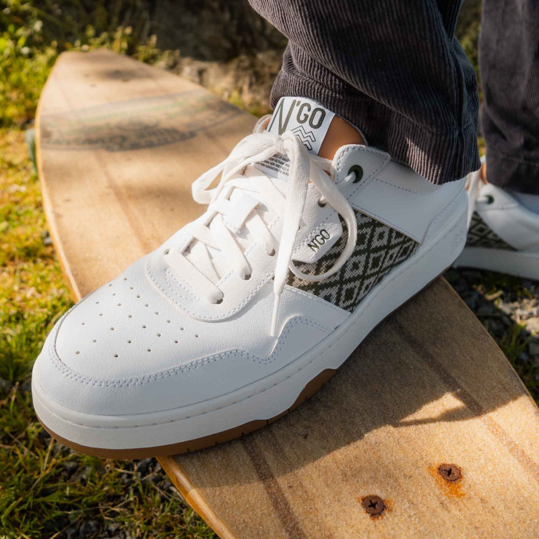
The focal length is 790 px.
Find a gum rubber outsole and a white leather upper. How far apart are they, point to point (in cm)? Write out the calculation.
Gum rubber outsole: pixel (211, 437), depth ≈ 42.8 cm
White leather upper: pixel (230, 334), depth ≈ 42.5 cm
Gap across the image ≈ 5.7 cm
Depth gap = 42.8 - 42.5 = 0.3 cm
Distance = √(gap across the image² + depth gap²) = √(5.7² + 0.3²) = 5.7 cm
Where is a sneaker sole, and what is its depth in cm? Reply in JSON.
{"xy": [265, 389], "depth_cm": 43.0}
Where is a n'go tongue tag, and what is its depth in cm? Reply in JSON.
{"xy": [300, 126], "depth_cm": 44.2}
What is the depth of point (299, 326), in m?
0.44
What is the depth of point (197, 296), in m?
0.43
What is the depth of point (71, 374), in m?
0.41
